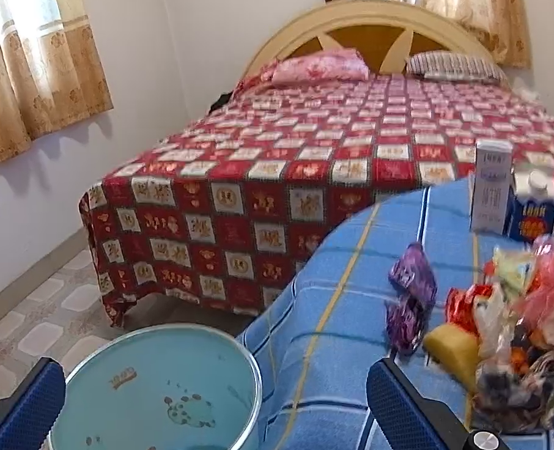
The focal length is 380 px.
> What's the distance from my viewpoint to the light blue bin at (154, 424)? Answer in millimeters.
about 445 millimeters
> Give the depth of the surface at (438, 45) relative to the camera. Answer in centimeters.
about 222.9 centimeters
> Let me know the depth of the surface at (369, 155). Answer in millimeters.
about 858 millimeters
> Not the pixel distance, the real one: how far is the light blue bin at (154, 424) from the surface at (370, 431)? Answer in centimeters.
about 32.8 centimeters
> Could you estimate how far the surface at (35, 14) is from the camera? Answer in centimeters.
about 146.9 centimeters
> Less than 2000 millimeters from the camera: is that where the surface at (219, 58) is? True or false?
false
